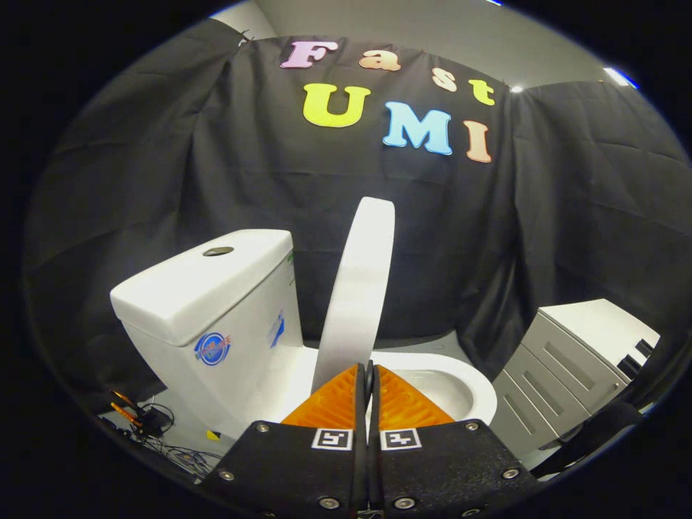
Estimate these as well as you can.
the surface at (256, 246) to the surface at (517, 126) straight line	62.5 in
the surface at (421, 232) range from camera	42.4 in
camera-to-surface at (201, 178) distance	33.6 in
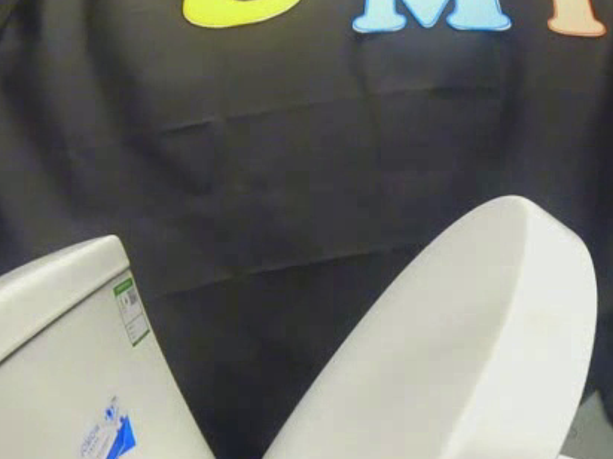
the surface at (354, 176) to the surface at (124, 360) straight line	28.3 in
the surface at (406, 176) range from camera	40.2 in
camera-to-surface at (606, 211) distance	41.2 in
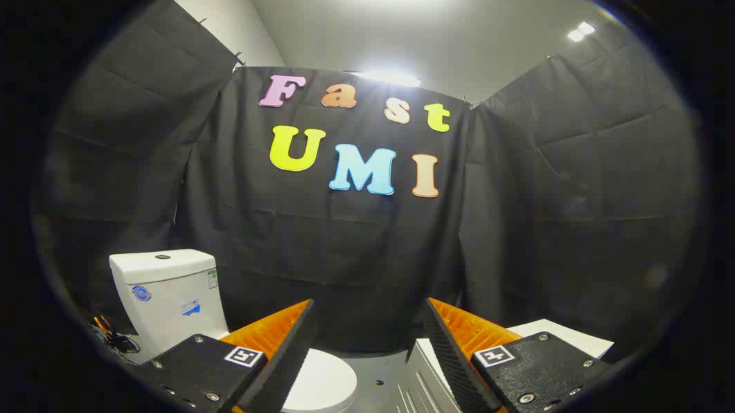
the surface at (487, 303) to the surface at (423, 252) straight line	18.9 in
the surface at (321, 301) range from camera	41.3 in
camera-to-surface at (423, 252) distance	46.4 in
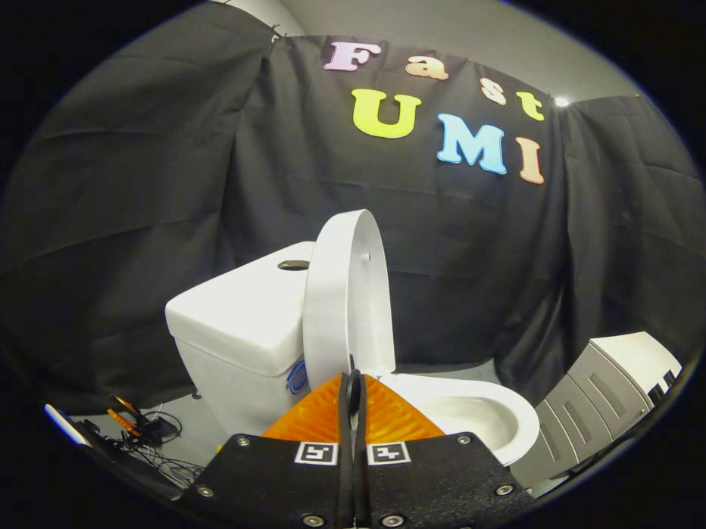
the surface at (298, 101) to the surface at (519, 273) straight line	56.2 in
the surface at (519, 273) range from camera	41.2 in
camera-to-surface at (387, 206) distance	38.9 in
